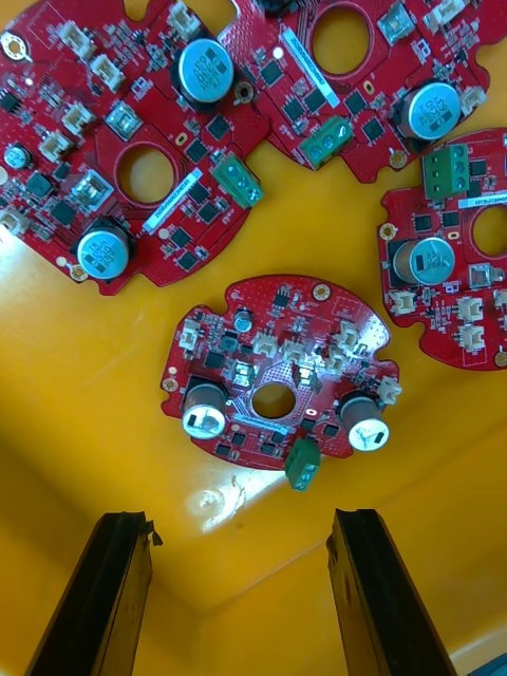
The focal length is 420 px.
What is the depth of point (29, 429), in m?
0.174
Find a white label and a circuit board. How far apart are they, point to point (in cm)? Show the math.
White label: at (303, 59), depth ≈ 13.5 cm
Circuit board: at (465, 315), depth ≈ 15.4 cm
Offset in the image plane ≈ 10.4 cm
Depth offset = 15.4 - 13.5 = 1.9 cm
Distance = sqrt(offset in the image plane^2 + depth offset^2) = sqrt(10.4^2 + 1.9^2) = 10.6 cm
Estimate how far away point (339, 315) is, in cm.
15.3
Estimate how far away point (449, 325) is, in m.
0.158
